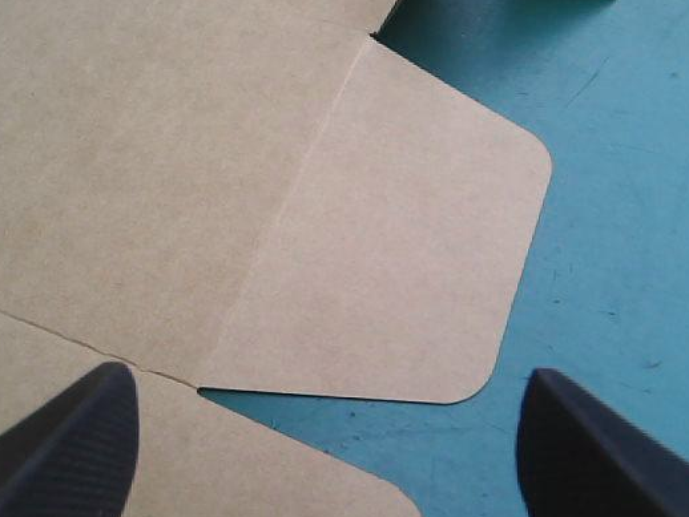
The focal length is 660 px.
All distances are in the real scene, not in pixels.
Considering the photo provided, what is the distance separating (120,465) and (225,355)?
132 mm

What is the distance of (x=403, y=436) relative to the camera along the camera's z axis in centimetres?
23.2

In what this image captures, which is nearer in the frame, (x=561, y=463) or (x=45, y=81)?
(x=561, y=463)

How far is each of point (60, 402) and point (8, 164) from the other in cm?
22.2

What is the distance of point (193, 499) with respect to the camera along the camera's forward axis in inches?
8.58

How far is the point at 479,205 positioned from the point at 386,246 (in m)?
0.046

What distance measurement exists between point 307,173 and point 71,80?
127 millimetres

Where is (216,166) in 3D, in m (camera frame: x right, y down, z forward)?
(-0.057, -0.041, 0.289)

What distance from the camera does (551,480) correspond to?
109 millimetres

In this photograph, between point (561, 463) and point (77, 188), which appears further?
point (77, 188)

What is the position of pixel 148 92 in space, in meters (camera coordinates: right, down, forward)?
(-0.094, -0.080, 0.310)

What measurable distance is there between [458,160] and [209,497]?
0.567 feet

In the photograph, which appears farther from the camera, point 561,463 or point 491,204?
point 491,204

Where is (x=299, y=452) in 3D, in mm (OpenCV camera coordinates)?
(-15, 66, 227)

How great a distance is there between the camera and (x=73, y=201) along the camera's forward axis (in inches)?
10.88

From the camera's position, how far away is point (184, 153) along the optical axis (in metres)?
0.291

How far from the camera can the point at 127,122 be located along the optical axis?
0.982ft

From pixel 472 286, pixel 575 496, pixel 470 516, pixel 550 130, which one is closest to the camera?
pixel 575 496

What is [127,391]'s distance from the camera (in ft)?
0.373

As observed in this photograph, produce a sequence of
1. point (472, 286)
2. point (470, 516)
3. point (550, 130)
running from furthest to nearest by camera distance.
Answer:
1. point (550, 130)
2. point (472, 286)
3. point (470, 516)

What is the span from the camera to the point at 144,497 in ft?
0.714

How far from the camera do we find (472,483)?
0.736 ft

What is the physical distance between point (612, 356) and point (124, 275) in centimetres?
18.9
